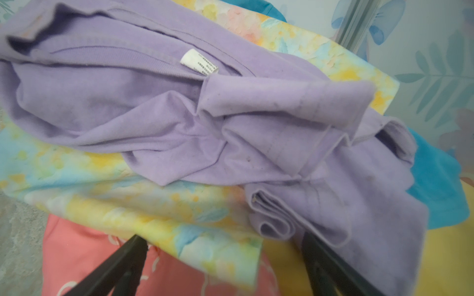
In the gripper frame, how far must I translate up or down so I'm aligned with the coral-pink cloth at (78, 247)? Down by 0.026 m.
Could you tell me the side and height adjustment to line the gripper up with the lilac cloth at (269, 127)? Right by 0.026 m / up by 0.055 m.
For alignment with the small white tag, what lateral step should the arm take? Left by 0.022 m.
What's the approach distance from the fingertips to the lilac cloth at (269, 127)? 0.025 m.
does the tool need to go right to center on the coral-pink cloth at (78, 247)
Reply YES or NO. NO.
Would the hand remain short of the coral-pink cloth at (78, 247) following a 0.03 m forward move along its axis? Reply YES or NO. NO.
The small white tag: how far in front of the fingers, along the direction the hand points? 0.082 m.
